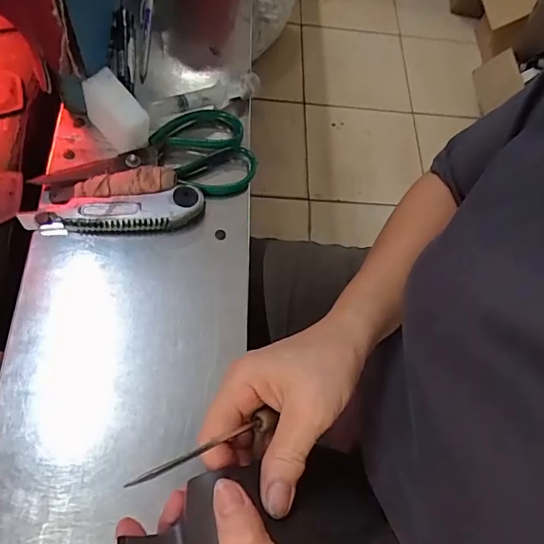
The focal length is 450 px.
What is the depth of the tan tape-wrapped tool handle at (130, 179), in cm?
42.7
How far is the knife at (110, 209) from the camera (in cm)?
41.8
